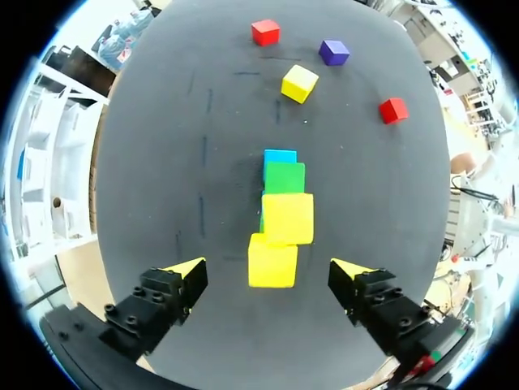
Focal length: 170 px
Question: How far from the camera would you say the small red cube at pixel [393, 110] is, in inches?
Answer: 6.2

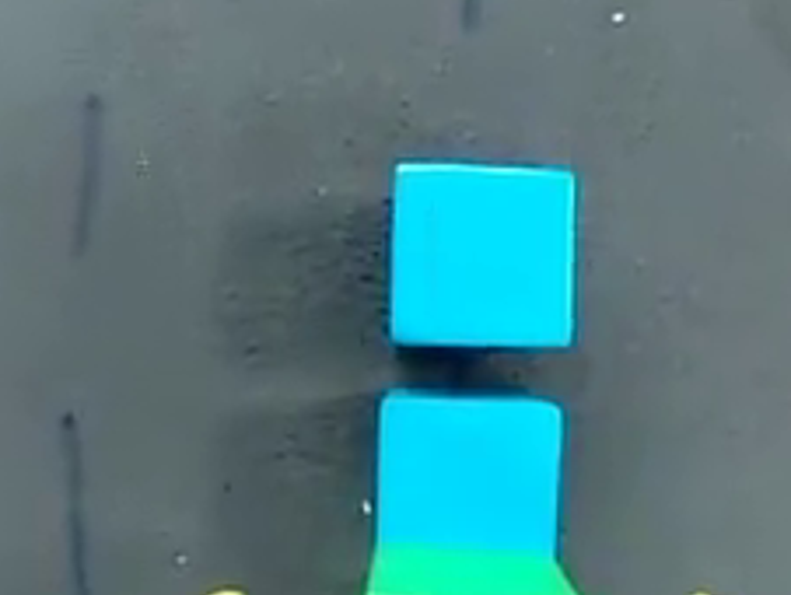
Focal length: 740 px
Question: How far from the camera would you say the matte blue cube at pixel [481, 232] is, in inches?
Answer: 4.8

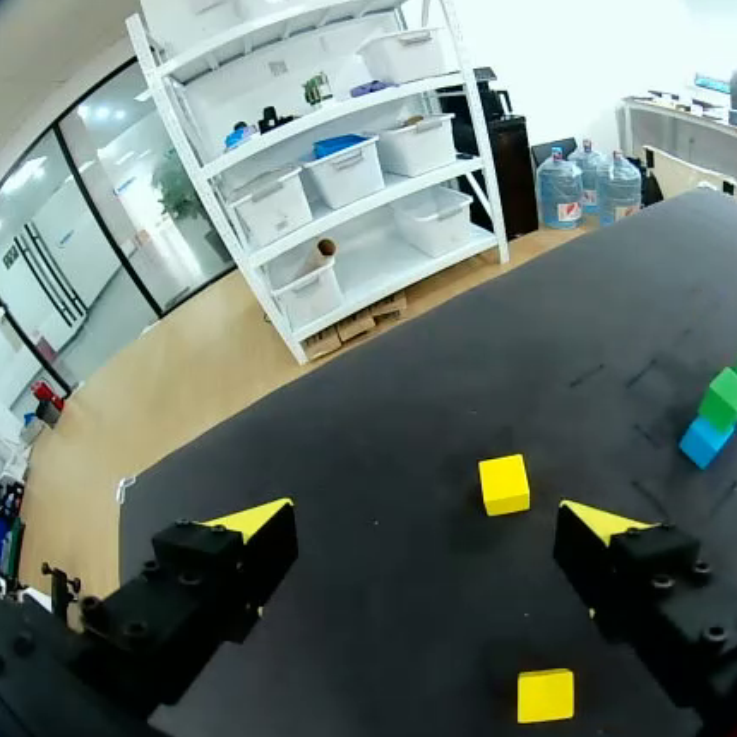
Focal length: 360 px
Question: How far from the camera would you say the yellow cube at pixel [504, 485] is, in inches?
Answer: 8.6

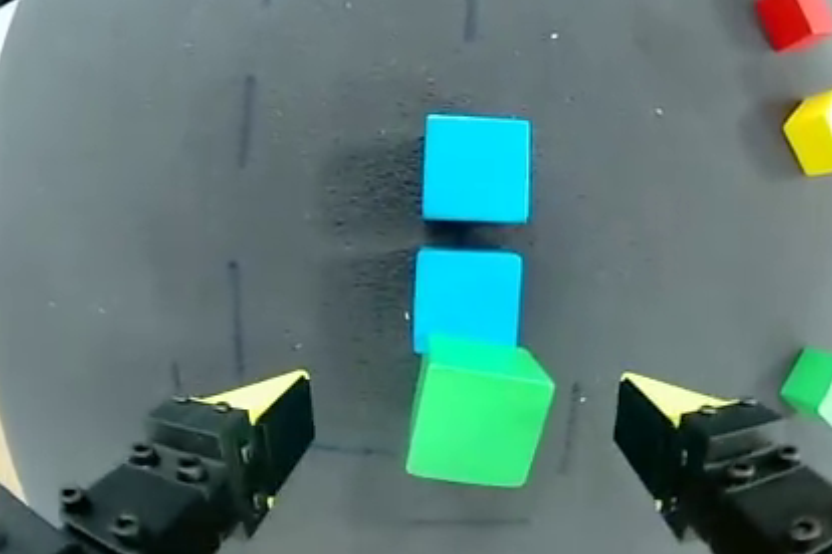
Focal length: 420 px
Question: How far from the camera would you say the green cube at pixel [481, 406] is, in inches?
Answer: 3.6

